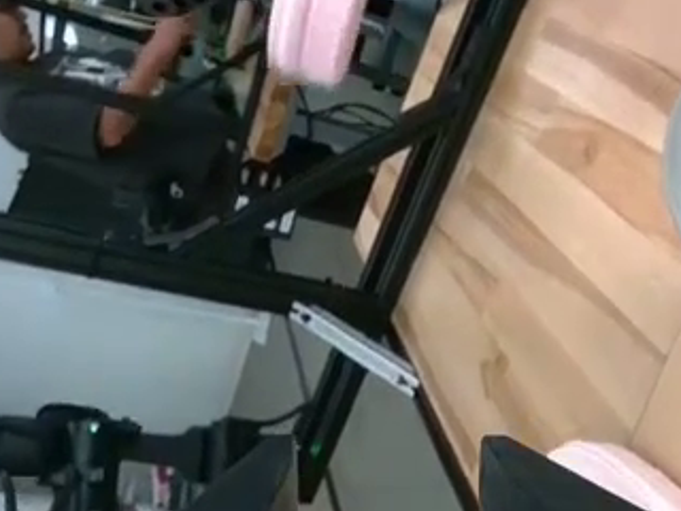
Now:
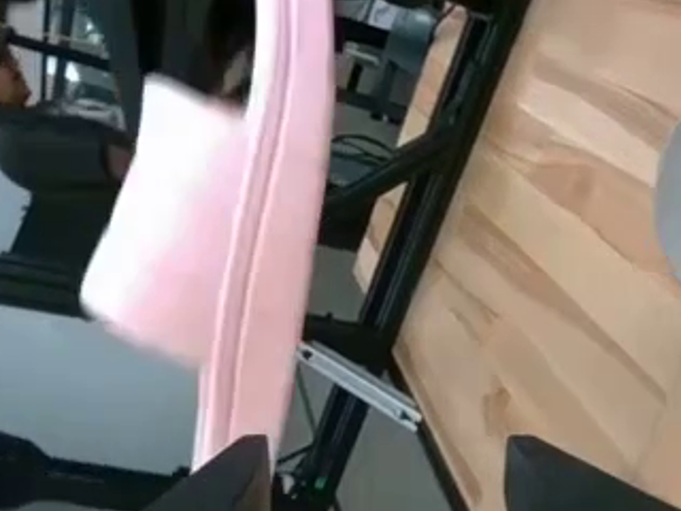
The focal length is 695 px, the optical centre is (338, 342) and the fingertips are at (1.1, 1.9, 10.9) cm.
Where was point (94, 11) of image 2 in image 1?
out of view
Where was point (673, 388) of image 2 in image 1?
[673, 350]
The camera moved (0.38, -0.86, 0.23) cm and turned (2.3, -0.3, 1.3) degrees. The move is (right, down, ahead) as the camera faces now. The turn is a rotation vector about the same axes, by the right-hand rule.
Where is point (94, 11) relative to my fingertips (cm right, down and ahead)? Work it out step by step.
Match in image 1: out of view, so can't triangulate
Depth by eye ≈ 21.8 cm
Right of the camera = (x − centre x) × depth ÷ focal length = (94 − 338) × 21.8 ÷ 695 = -7.7 cm
Down from the camera = (y − centre y) × depth ÷ focal length = (11 − 342) × 21.8 ÷ 695 = -10.4 cm
Offset = (right, down, depth) − fingertips = (-7.7, -10.4, 21.8) − (1.1, 1.9, 10.9) = (-8.8, -12.3, 10.9) cm
If I closed now, would that point be between the fingertips? no
